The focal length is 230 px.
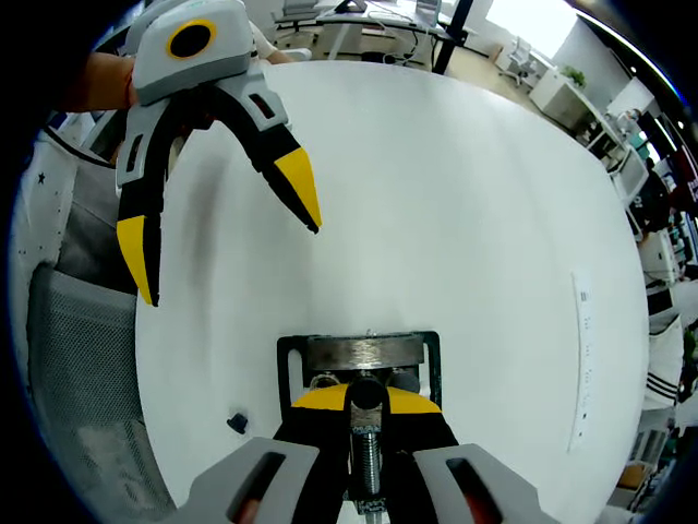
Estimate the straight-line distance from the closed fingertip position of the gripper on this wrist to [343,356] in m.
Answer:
0.023

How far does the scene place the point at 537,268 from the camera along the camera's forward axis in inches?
8.98

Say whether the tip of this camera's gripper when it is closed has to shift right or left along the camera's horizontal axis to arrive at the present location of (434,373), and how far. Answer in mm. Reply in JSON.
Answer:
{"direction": "right", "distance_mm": 61}

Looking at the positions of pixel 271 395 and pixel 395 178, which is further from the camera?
pixel 395 178

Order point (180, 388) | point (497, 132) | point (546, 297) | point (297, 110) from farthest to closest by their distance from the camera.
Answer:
point (497, 132), point (297, 110), point (546, 297), point (180, 388)

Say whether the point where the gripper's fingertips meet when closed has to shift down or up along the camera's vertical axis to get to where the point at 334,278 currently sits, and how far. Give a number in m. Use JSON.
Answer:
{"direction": "up", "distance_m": 0.059}

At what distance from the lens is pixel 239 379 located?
6.53 inches

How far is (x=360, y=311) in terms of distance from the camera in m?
0.193

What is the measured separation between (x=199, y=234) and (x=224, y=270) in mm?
56

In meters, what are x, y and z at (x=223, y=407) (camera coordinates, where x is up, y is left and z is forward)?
(-0.119, 0.122, 0.156)

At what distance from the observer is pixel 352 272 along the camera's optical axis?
0.202 meters

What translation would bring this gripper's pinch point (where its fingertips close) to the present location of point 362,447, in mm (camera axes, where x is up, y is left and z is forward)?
(-57, 2, 3)

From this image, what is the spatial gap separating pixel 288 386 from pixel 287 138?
18.1 centimetres

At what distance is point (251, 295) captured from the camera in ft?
0.613

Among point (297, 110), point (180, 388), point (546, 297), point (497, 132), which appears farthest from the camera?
point (497, 132)

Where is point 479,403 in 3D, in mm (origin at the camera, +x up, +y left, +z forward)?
(-125, -117, 179)

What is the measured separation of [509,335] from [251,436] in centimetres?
27.1

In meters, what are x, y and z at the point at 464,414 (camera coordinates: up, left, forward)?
(-0.132, -0.100, 0.175)

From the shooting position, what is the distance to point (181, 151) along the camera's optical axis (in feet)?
0.732

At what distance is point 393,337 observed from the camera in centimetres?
15.0

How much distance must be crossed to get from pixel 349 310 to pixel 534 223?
0.911 feet

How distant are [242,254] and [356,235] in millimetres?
108

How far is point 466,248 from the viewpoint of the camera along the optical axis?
0.725 feet

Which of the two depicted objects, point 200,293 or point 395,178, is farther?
point 395,178

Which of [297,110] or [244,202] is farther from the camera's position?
[297,110]

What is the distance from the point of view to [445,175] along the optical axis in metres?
0.246

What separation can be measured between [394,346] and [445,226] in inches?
5.61
